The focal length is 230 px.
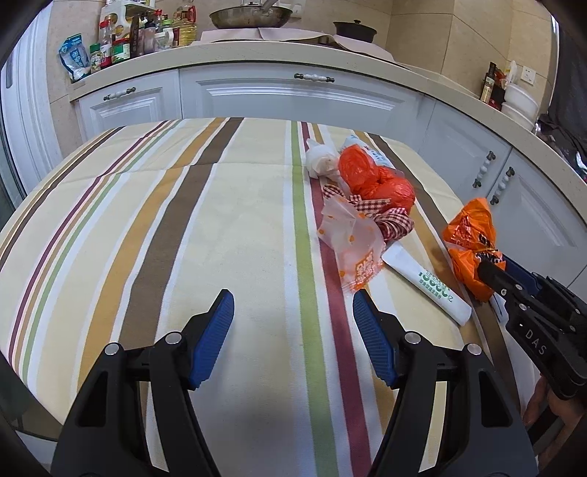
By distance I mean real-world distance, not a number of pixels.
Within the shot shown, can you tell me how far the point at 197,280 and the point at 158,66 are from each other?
0.642 meters

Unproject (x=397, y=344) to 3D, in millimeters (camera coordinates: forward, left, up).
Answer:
(72, -39, -40)

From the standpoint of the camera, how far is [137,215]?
18.8cm

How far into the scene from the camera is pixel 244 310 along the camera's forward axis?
0.140 meters

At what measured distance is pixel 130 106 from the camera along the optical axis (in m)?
0.465

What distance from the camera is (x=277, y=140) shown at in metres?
0.334

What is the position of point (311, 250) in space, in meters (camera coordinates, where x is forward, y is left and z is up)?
(0.182, -0.013, -0.011)

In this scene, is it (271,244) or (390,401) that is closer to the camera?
(390,401)

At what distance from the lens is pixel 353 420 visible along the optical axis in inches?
3.73

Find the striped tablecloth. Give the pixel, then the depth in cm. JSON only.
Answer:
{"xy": [165, 239], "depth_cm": 17.2}

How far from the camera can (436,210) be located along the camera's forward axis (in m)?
0.250

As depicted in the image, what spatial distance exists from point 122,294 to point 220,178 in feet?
0.531

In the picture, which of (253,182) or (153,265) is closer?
(153,265)

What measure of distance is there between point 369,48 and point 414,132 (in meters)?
0.362

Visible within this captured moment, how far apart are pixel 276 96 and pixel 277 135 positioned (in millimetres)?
325

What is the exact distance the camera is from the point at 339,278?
166 millimetres

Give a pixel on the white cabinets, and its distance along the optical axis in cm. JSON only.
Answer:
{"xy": [294, 99], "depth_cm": 58.2}

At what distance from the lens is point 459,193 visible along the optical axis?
545mm

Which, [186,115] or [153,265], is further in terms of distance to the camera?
[186,115]
